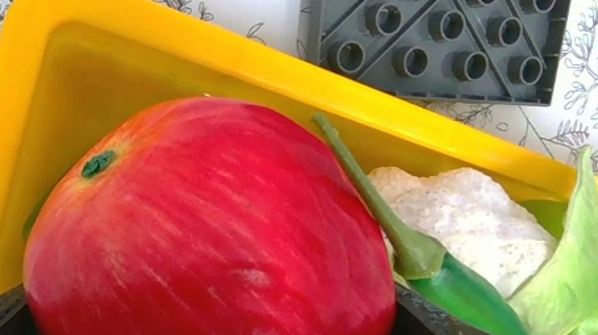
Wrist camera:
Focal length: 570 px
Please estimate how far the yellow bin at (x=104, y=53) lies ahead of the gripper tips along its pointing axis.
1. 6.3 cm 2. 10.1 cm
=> 1
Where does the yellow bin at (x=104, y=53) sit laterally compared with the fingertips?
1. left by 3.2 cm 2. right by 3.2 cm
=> 1
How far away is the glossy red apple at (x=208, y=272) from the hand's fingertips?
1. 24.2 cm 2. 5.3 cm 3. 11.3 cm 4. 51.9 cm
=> 2
